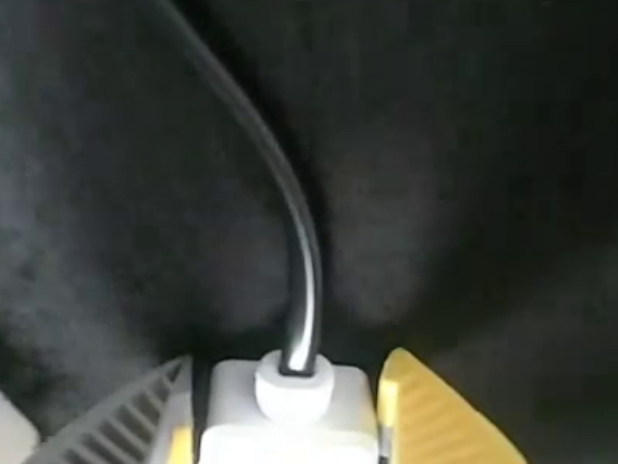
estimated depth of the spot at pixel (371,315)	0.114 m
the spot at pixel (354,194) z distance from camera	0.096 m
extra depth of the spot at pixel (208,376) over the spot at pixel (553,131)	0.025 m
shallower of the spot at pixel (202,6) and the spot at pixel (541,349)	The spot at pixel (202,6)
